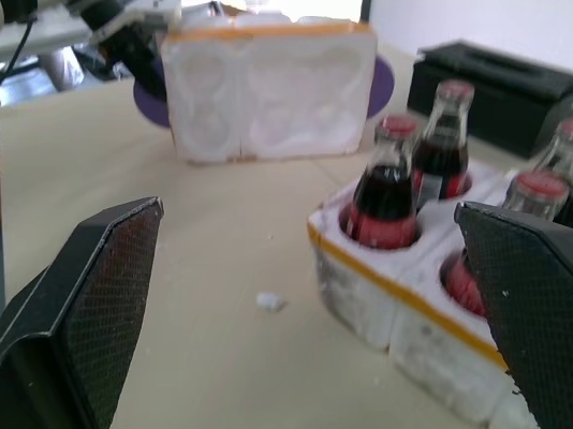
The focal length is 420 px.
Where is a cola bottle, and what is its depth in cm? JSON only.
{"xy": [380, 222], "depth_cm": 31.1}
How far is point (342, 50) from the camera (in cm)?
51.0
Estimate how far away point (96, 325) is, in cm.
6.5
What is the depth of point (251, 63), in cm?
50.8
